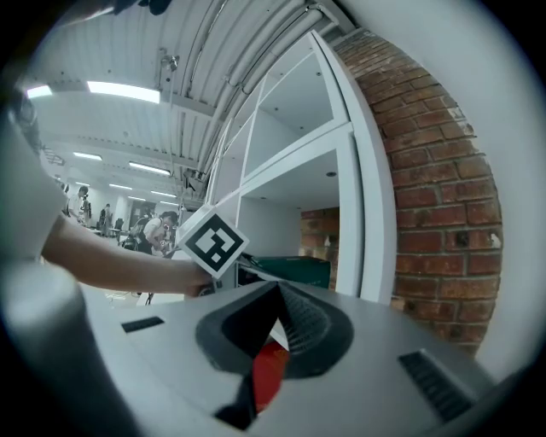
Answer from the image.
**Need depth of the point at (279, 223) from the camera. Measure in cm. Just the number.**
38.6

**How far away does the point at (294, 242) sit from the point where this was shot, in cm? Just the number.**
42.0

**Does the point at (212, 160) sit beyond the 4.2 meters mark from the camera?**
no

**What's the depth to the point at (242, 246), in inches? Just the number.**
6.2

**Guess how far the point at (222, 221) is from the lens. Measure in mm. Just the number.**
149

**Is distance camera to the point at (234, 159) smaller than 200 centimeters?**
yes

